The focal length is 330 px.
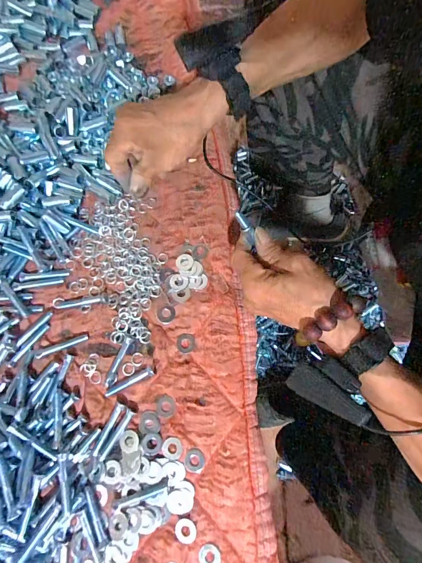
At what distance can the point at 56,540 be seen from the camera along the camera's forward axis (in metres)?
0.32

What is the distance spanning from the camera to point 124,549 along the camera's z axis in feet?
1.07

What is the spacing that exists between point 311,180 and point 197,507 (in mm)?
538

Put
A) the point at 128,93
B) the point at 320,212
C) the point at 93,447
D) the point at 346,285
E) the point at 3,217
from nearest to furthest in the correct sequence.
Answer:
1. the point at 93,447
2. the point at 3,217
3. the point at 128,93
4. the point at 320,212
5. the point at 346,285

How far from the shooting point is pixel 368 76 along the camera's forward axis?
0.39 meters

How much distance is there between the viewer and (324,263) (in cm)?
77.6

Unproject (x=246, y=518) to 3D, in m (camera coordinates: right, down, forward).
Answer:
(0.036, 0.236, 0.332)

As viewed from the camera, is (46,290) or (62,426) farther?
(46,290)

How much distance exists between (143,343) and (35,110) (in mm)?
350

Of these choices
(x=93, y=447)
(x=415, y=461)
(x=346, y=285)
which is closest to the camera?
(x=415, y=461)

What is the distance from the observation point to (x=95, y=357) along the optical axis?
0.37m

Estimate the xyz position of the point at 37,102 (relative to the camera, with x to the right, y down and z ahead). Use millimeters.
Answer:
(-234, -242, 450)

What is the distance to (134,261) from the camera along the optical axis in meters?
0.40

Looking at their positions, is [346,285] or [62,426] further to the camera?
[346,285]

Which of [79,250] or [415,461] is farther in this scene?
[79,250]

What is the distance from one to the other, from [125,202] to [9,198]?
0.13 m

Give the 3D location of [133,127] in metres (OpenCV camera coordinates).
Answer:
(-0.078, -0.155, 0.334)

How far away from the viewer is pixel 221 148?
0.45 meters

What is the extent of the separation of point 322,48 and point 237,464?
1.436 feet

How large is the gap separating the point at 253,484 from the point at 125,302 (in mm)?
236

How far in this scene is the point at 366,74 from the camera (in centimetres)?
39.2

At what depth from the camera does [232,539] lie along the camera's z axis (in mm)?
329

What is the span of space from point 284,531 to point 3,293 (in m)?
0.76
